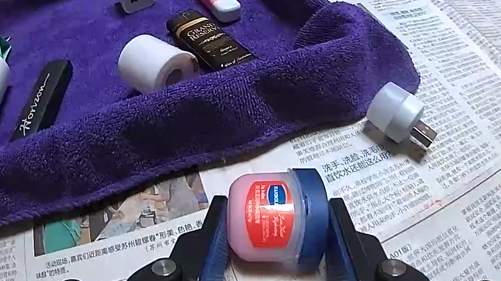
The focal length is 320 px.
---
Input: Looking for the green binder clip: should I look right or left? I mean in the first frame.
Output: left
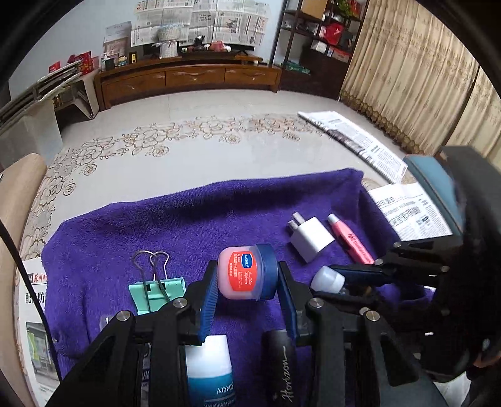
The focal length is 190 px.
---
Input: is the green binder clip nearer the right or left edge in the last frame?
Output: left
